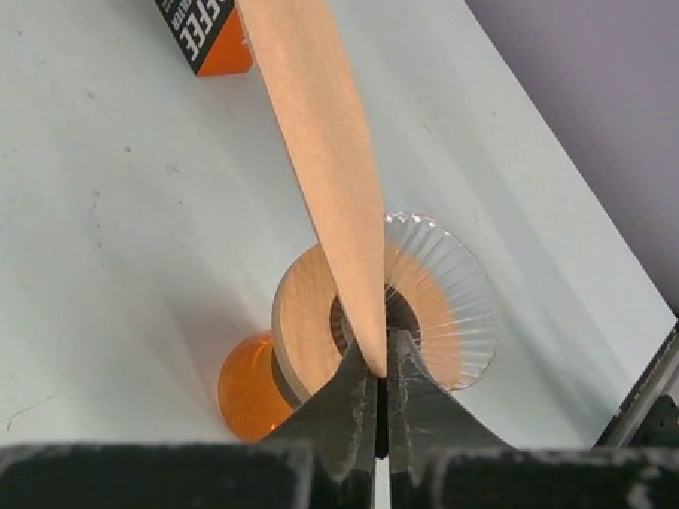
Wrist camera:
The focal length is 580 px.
Could you estimate how far pixel (x=431, y=441) is from the camera (centimeters)? Reply in plain English.
The camera is separated from pixel (x=431, y=441) by 7.8 cm.
Could you estimate how far pixel (x=638, y=337) is from the camera (centimeters)? Reply in plain English.
The camera is separated from pixel (x=638, y=337) by 71.7 cm.
Could you estimate how far pixel (x=69, y=21) is from the camera (centimeters)? Reply in plain English.
The camera is separated from pixel (x=69, y=21) by 48.8 cm.
Could you estimate how far pixel (x=118, y=209) is from the camera (centimeters)? Reply in plain English.
The camera is separated from pixel (x=118, y=209) by 44.1 cm.
Could you estimate how far pixel (x=125, y=3) is from the camera (centimeters)? Reply in plain English.
The camera is separated from pixel (x=125, y=3) by 52.6 cm.
Could you estimate how far pixel (x=219, y=232) is from the camera (centimeters)? Reply in plain English.
The camera is separated from pixel (x=219, y=232) by 47.4 cm.
